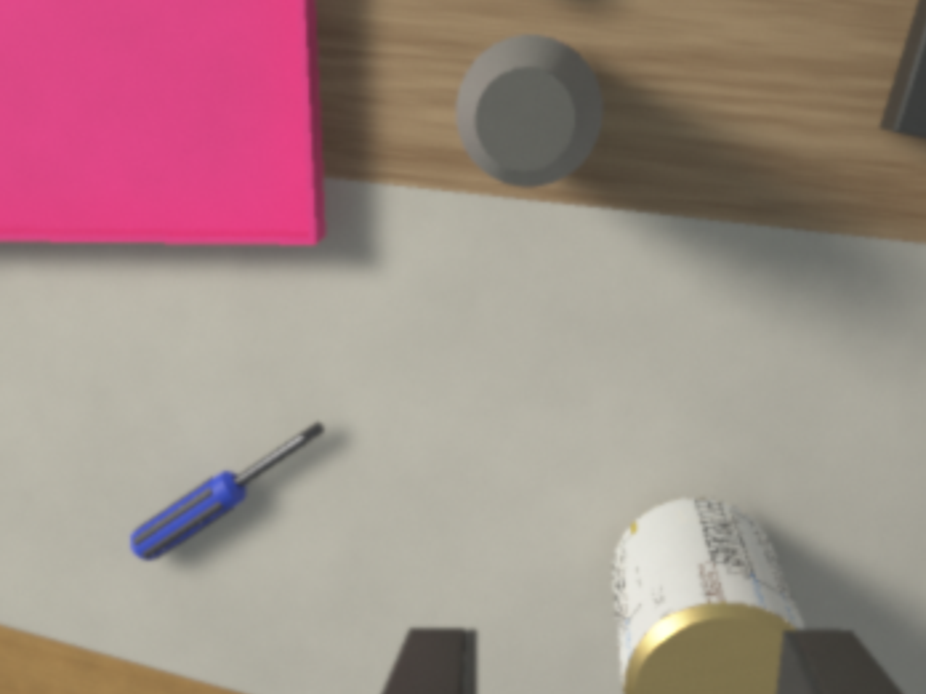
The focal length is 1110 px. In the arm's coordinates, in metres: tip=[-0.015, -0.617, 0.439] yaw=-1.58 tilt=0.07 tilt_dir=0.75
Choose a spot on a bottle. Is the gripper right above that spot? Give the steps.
Bottle: pixel (528, 110)
Spot straight below the gripper: (581, 209)
Offset right in the image ≈ -0.018 m
Offset up in the image ≈ 0.047 m
Image right, in the arm's axes = (cos(yaw), sin(yaw)) = (cos(-1.58), sin(-1.58)) = (-0.009, -1.000)
Image up, in the arm's axes = (-sin(yaw), cos(yaw)) = (1.000, -0.009)
Move = offset right × image right + offset up × image up = -0.018 × (-0.009, -1.000) + 0.047 × (1.000, -0.009) = (0.047, 0.018) m
Target = tip + move = (-0.015, -0.617) + (0.047, 0.018) = (0.032, -0.599) m
Length of the move = √(0.047² + 0.018²) = 0.050 m
Lined up (within 0.02 m)? 0.050 ≥ 0.02, so no
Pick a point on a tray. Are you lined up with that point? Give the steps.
Tray: pixel (57, 25)
Spot straight below the gripper: (581, 209)
Offset right in the image ≈ -0.218 m
Offset up in the image ≈ 0.076 m
Image right, in the arm's axes = (cos(yaw), sin(yaw)) = (cos(-1.58), sin(-1.58)) = (-0.009, -1.000)
Image up, in the arm's axes = (-sin(yaw), cos(yaw)) = (1.000, -0.009)
Move = offset right × image right + offset up × image up = -0.218 × (-0.009, -1.000) + 0.076 × (1.000, -0.009) = (0.078, 0.217) m
Target = tip + move = (-0.015, -0.617) + (0.078, 0.217) = (0.063, -0.400) m
Length of the move = √(0.078² + 0.217²) = 0.231 m
Lined up (within 0.02 m)? 0.231 ≥ 0.02, so no
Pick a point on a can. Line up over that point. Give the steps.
Can: pixel (701, 634)
Spot straight below the gripper: (581, 209)
Offset right in the image ≈ 0.045 m
Offset up in the image ≈ -0.140 m
Image right, in the arm's axes = (cos(yaw), sin(yaw)) = (cos(-1.58), sin(-1.58)) = (-0.009, -1.000)
Image up, in the arm's axes = (-sin(yaw), cos(yaw)) = (1.000, -0.009)
Move = offset right × image right + offset up × image up = 0.045 × (-0.009, -1.000) + (-0.140) × (1.000, -0.009) = (-0.140, -0.044) m
Target = tip + move = (-0.015, -0.617) + (-0.140, -0.044) = (-0.155, -0.661) m
Length of the move = √((-0.140)² + (-0.044)²) = 0.147 m
Lined up before the move (within 0.02 m)? 0.147 ≥ 0.02, so no
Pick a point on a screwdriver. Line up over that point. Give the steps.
Screwdriver: pixel (208, 503)
Spot straight below the gripper: (581, 209)
Offset right in the image ≈ -0.169 m
Offset up in the image ≈ -0.132 m
Image right, in the arm's axes = (cos(yaw), sin(yaw)) = (cos(-1.58), sin(-1.58)) = (-0.009, -1.000)
Image up, in the arm's axes = (-sin(yaw), cos(yaw)) = (1.000, -0.009)
Move = offset right × image right + offset up × image up = -0.169 × (-0.009, -1.000) + (-0.132) × (1.000, -0.009) = (-0.130, 0.170) m
Target = tip + move = (-0.015, -0.617) + (-0.130, 0.170) = (-0.145, -0.447) m
Length of the move = √((-0.130)² + 0.170²) = 0.214 m
Lined up before the move (within 0.02 m)? 0.214 ≥ 0.02, so no
